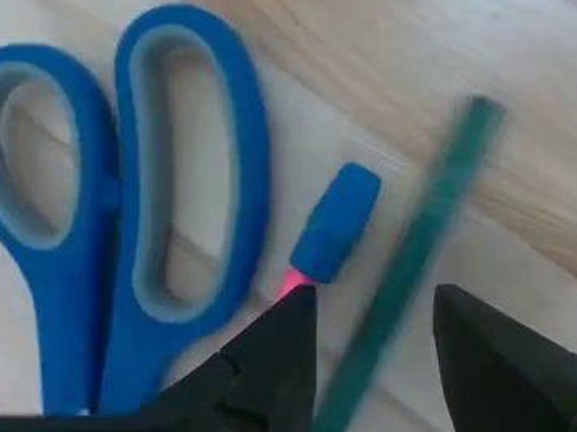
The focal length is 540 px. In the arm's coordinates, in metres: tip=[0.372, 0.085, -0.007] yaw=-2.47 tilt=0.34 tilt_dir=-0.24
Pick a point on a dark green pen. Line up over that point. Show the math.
Dark green pen: at (399, 286)
Where the gripper would land: (381, 297)
Offset right in the image ≈ 0.003 m
Offset up in the image ≈ 0.003 m
Image right, in the arm's axes = (cos(yaw), sin(yaw)) = (cos(-2.47), sin(-2.47)) = (-0.783, -0.622)
Image up, in the arm's axes = (-sin(yaw), cos(yaw)) = (0.622, -0.783)
Move = offset right · image right + offset up · image up = 0.003 · (-0.783, -0.622) + 0.003 · (0.622, -0.783) = (0.000, -0.004) m
Goal = tip + move = (0.372, 0.085) + (0.000, -0.004) = (0.372, 0.081) m
Length of the move = √(0.000² + (-0.004)²) = 0.004 m
Lined up before the move (within 0.02 m)? 0.004 < 0.02, so yes
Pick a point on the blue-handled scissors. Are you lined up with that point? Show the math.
Blue-handled scissors: at (111, 211)
Where the gripper would land: (381, 297)
Offset right in the image ≈ -0.060 m
Offset up in the image ≈ 0.018 m
Image right, in the arm's axes = (cos(yaw), sin(yaw)) = (cos(-2.47), sin(-2.47)) = (-0.783, -0.622)
Image up, in the arm's axes = (-sin(yaw), cos(yaw)) = (0.622, -0.783)
Move = offset right · image right + offset up · image up = -0.060 · (-0.783, -0.622) + 0.018 · (0.622, -0.783) = (0.058, 0.023) m
Goal = tip + move = (0.372, 0.085) + (0.058, 0.023) = (0.430, 0.108) m
Length of the move = √(0.058² + 0.023²) = 0.062 m
Lined up (within 0.02 m)? 0.062 ≥ 0.02, so no
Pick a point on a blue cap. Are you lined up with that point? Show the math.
Blue cap: at (333, 225)
Where the gripper would land: (381, 297)
Offset right in the image ≈ -0.009 m
Offset up in the image ≈ 0.016 m
Image right, in the arm's axes = (cos(yaw), sin(yaw)) = (cos(-2.47), sin(-2.47)) = (-0.783, -0.622)
Image up, in the arm's axes = (-sin(yaw), cos(yaw)) = (0.622, -0.783)
Move = offset right · image right + offset up · image up = -0.009 · (-0.783, -0.622) + 0.016 · (0.622, -0.783) = (0.017, -0.007) m
Goal = tip + move = (0.372, 0.085) + (0.017, -0.007) = (0.389, 0.078) m
Length of the move = √(0.017² + (-0.007)²) = 0.018 m
Lined up (within 0.02 m)? 0.018 < 0.02, so yes
